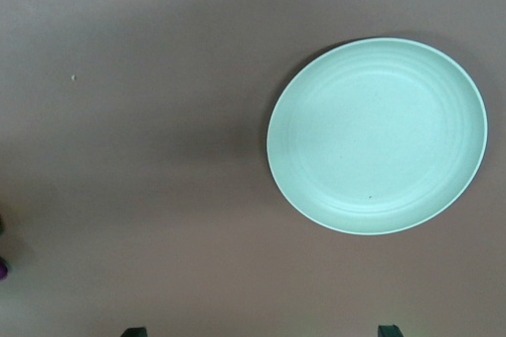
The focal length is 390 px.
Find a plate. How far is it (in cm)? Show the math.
Position in the image: (377, 136)
Edge pixels: (268, 136), (486, 136)
Apparent size = 486 − 268 = 218 px
Actual size ≈ 22.4 cm
Distance = focal length × actual size / apparent size = 390 × 22.4 / 218 = 40.1 cm
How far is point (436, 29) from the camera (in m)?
0.363
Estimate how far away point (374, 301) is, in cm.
56.2
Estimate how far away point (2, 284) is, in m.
0.603
